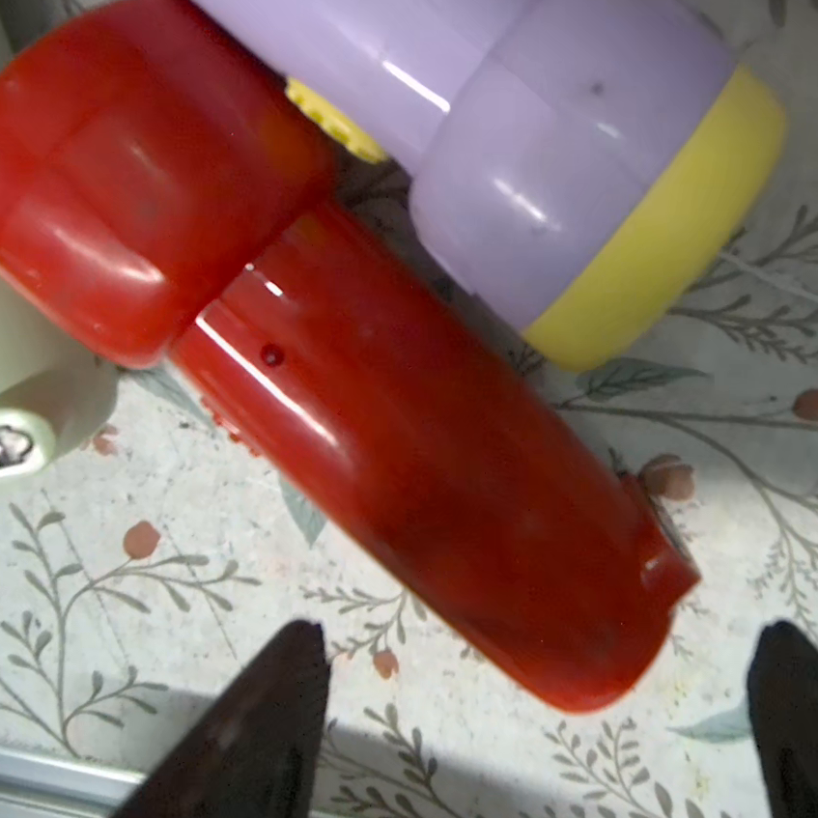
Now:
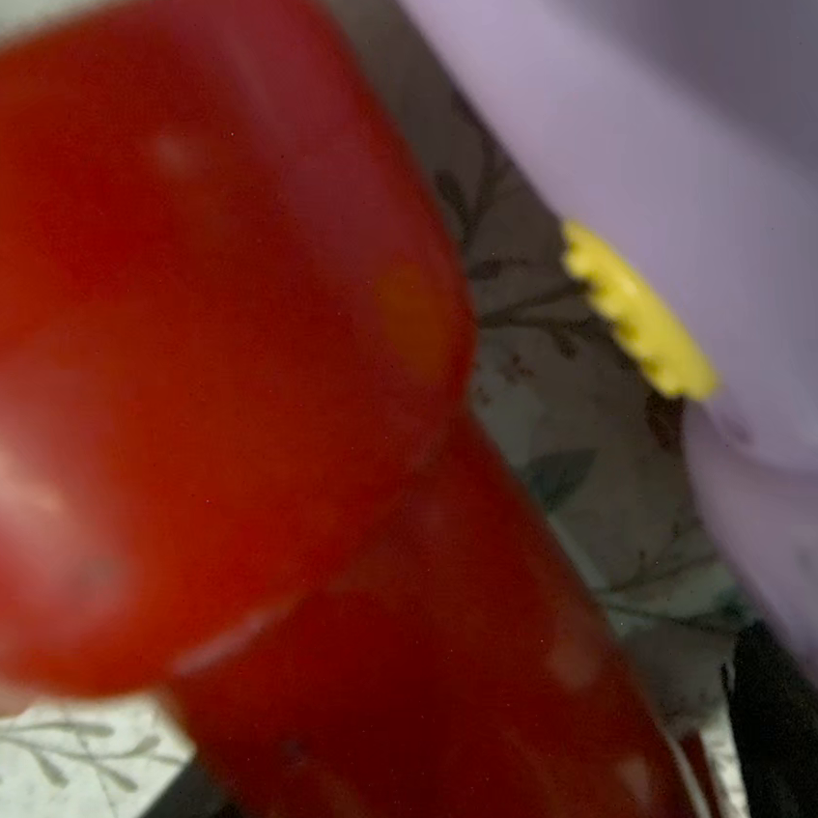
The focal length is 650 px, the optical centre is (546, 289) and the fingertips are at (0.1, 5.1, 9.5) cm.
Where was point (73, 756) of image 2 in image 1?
[189, 584]
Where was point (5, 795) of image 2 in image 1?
[154, 623]
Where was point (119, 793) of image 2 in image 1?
[222, 613]
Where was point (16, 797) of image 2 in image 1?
[161, 624]
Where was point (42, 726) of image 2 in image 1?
[166, 561]
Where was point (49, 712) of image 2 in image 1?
[168, 549]
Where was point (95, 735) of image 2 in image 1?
[198, 565]
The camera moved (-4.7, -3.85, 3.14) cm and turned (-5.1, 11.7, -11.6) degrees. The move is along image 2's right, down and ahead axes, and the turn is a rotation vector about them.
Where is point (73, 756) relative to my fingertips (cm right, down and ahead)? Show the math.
Same point in image 1: (189, 584)
Lens distortion: small
Corrected for the turn = (189, 584) rotated by (5.1, -11.7, 11.6) degrees = (-48, 457)
Parallax in y = 457 - 756 = -299 px
Pixels from centre = 457 - 289 = 168 px
Depth = (focal length * move down - pixels from centre * move ahead) / parallax = (650 * (-3.85) - 168 * 3.14) / (-299) = (-2502.5 - 527.52) / (-299) = -3030.02 / (-299) = 10.1 cm
Right of the camera ≈ -7.3 cm
Down from the camera ≈ 6.8 cm
From the fingertips = (right, down, depth) - fingertips = (-7.3, 6.8, 10.1) - (0.1, 5.1, 9.5) = (-7.4, 1.7, 0.6) cm
Between the fingers? no
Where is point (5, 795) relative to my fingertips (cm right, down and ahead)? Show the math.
Same point in image 1: (154, 623)
Lens distortion: small
Corrected for the turn = (154, 623) rotated by (5.1, -11.7, 11.6) degrees = (-100, 494)
Parallax in y = 494 - 795 = -301 px
Pixels from centre = 494 - 289 = 205 px
Depth = (focal length * move down - pixels from centre * move ahead) / parallax = (650 * (-3.85) - 205 * 3.14) / (-301) = (-2502.5 - 643.7) / (-301) = -3146.2 / (-301) = 10.5 cm
Right of the camera ≈ -8.8 cm
Down from the camera ≈ 7.7 cm
From the fingertips = (right, down, depth) - fingertips = (-8.8, 7.7, 10.5) - (0.1, 5.1, 9.5) = (-8.9, 2.6, 1.0) cm
Between the fingers? no
